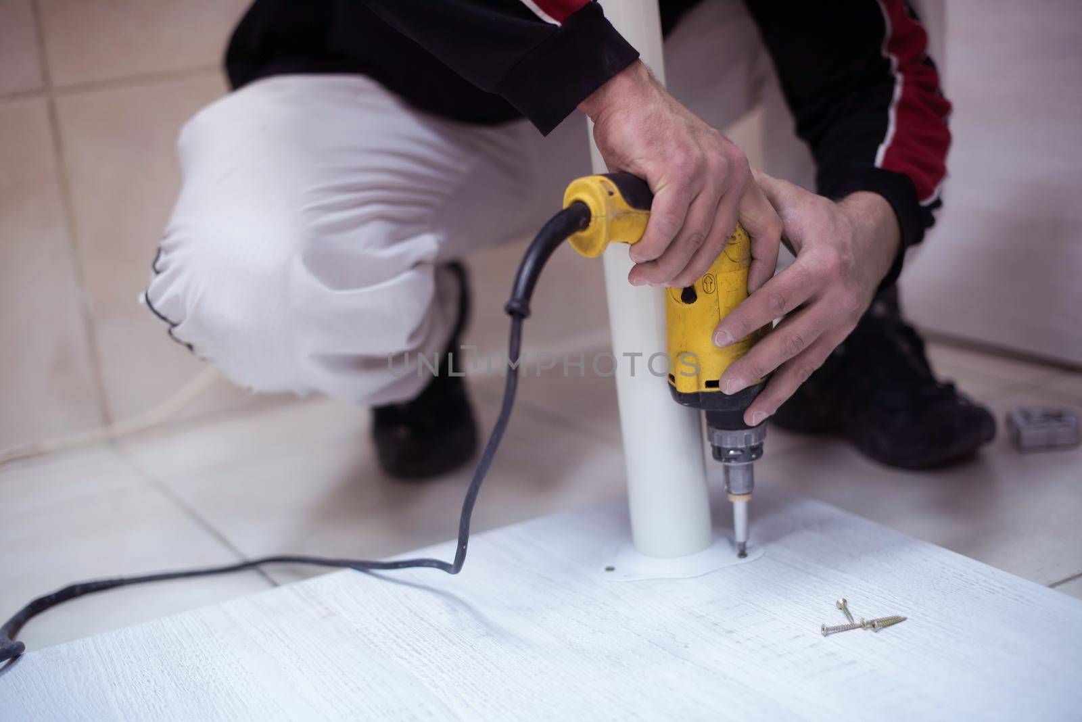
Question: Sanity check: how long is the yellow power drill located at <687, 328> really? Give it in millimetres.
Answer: 280 millimetres

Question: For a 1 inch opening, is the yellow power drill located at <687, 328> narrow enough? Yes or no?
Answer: No

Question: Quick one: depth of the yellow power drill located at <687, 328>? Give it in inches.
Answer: 41.2 inches

